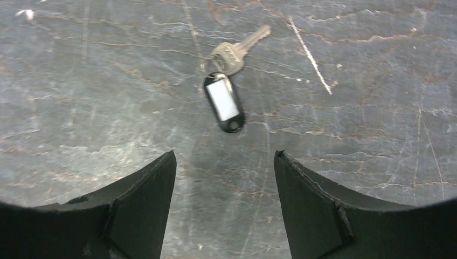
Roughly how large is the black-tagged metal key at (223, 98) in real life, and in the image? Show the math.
True size ≈ 4.9 cm
Edge pixels: (213, 73), (237, 131)
Size in the image = √((237 − 213)² + (131 − 73)²) = 63 px
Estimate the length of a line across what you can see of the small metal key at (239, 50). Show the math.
True size ≈ 5.2 cm
Edge pixels: (215, 66), (271, 31)
Size in the image = √((271 − 215)² + (66 − 31)²) = 66 px
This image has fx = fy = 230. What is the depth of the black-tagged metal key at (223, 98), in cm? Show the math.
Depth = focal length × true size / size in the image = 230 × 4.9 / 63 = 17.9 cm
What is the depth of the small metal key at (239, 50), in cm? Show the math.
Depth = focal length × true size / size in the image = 230 × 5.2 / 66 = 18.1 cm
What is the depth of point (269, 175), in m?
0.182
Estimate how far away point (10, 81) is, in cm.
17.6
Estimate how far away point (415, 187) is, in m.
0.186
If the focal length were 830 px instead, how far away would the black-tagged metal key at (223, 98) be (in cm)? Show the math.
Depth = focal length × true size / size in the image = 830 × 4.9 / 63 = 64.6 cm
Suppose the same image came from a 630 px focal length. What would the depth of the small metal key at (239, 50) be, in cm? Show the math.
Depth = focal length × true size / size in the image = 630 × 5.2 / 66 = 49.6 cm
